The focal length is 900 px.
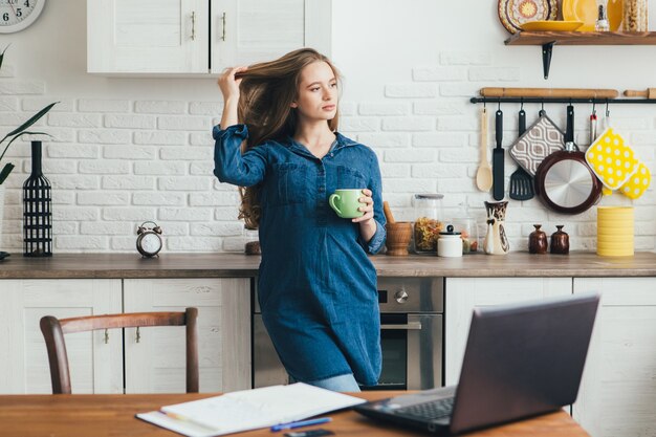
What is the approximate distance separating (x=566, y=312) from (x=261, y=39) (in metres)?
2.47

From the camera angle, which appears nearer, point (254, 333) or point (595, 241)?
point (254, 333)

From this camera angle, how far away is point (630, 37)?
402 cm

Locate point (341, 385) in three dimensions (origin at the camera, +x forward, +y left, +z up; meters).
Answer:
(2.84, -0.04, -0.52)

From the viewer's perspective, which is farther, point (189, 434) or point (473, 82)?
point (473, 82)

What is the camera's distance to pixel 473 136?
4.27 m

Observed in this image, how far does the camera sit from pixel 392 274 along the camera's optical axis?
11.5ft

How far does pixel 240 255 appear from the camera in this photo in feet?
13.5

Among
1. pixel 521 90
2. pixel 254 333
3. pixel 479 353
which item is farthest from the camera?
pixel 521 90

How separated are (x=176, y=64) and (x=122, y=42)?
0.80 feet

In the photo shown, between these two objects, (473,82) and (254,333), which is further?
(473,82)

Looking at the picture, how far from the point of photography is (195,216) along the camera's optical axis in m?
4.23

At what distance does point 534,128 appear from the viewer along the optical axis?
4.24m

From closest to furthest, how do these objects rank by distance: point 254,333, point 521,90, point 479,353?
point 479,353 → point 254,333 → point 521,90

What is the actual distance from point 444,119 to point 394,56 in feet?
1.26

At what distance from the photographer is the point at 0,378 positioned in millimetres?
3576

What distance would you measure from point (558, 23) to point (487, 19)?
391mm

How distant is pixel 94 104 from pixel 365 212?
189cm

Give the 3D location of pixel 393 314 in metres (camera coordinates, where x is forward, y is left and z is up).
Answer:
(3.60, -0.26, -0.39)

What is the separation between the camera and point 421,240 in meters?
4.12

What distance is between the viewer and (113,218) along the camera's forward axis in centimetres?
423

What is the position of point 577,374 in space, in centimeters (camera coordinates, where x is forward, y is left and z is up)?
(171, -47, -30)

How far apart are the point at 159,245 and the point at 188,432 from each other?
242 cm
